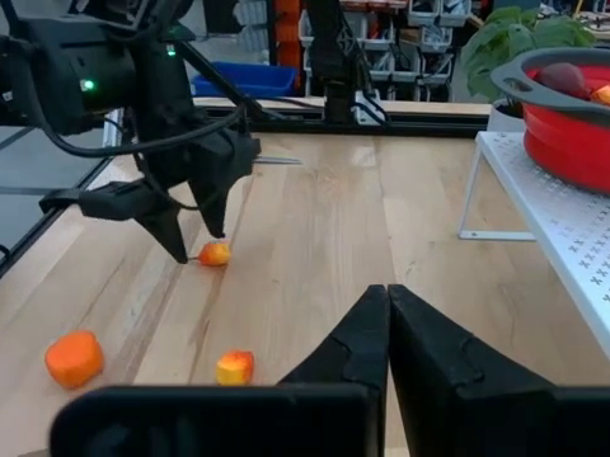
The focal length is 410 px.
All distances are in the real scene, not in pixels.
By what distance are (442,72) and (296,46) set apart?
3.171ft

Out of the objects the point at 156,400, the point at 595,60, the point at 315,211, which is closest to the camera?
the point at 156,400

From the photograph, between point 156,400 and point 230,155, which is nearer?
point 156,400

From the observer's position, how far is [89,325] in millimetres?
402

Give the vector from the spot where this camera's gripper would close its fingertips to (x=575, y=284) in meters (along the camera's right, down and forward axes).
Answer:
(0.151, 0.017, 0.136)

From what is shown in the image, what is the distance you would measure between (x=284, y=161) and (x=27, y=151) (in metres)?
2.535

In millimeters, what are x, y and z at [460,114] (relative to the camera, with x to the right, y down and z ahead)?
(302, -220, 762)

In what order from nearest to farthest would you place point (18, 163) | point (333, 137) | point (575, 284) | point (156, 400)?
point (156, 400)
point (575, 284)
point (333, 137)
point (18, 163)

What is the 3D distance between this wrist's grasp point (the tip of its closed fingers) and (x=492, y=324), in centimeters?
33.1

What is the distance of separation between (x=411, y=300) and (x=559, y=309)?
39.4cm

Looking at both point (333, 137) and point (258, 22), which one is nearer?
point (333, 137)

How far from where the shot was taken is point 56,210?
56.0 cm

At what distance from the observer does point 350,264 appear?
0.461 meters

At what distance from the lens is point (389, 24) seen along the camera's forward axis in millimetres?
2094

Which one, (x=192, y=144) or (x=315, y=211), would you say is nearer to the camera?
(x=192, y=144)

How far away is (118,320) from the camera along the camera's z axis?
40.5cm

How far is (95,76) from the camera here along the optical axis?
299 millimetres

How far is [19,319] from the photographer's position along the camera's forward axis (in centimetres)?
41.1

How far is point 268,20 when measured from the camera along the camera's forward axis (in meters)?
2.576

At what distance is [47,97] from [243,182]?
1.086 feet

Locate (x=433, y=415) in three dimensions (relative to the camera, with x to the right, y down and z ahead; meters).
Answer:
(0.021, 0.031, 0.065)

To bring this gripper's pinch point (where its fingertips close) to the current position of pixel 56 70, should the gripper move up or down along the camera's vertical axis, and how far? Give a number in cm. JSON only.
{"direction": "up", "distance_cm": 12.1}

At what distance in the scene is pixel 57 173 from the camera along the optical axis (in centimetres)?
236.9

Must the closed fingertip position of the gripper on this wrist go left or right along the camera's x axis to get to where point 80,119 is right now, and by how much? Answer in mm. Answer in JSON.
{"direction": "left", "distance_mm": 177}

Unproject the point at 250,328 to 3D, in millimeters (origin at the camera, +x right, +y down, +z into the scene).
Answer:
(-50, 94, 393)

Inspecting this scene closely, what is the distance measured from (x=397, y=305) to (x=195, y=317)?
13.67 inches

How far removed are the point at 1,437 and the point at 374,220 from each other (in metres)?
0.410
